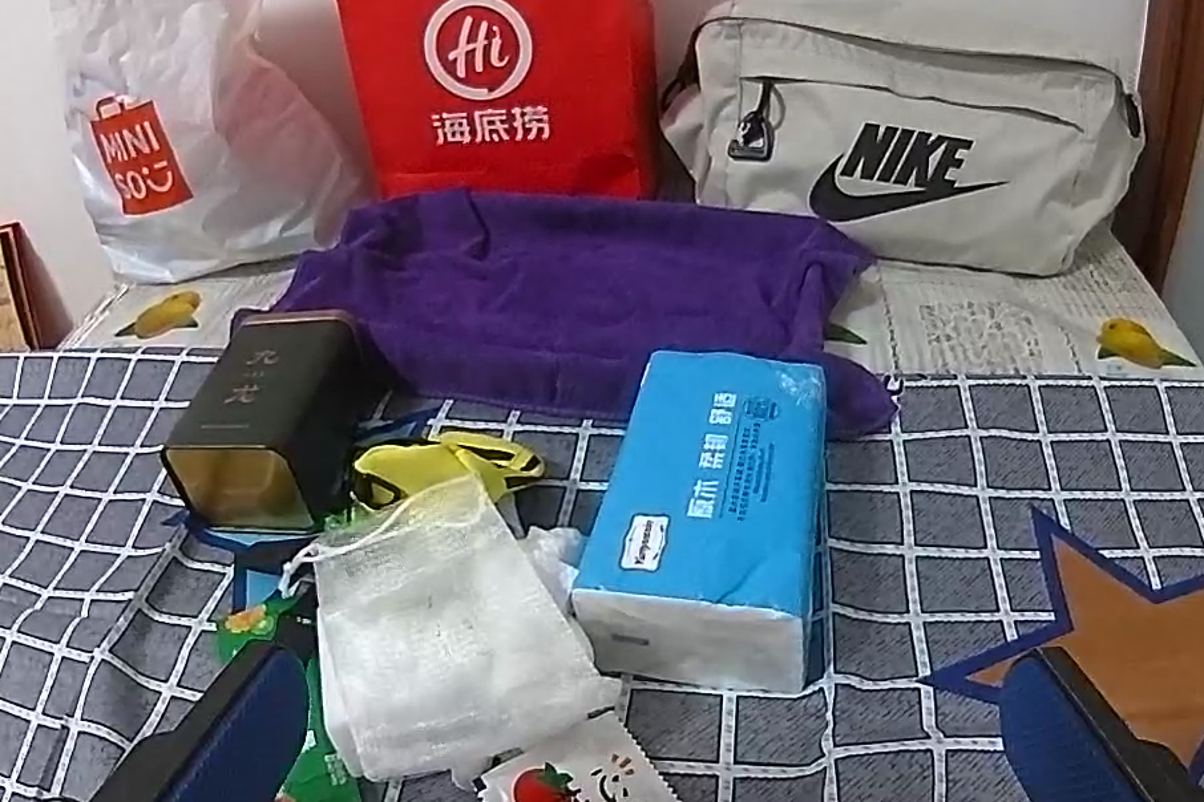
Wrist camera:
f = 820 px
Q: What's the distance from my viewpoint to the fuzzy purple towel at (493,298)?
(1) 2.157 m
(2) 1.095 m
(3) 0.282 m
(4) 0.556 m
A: 4
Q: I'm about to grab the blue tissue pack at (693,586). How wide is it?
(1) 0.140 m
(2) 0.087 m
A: 2
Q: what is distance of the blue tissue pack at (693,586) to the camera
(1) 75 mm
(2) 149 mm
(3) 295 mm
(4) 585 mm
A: 3
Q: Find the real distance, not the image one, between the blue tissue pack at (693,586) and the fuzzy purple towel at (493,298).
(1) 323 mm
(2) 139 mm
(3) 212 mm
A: 1
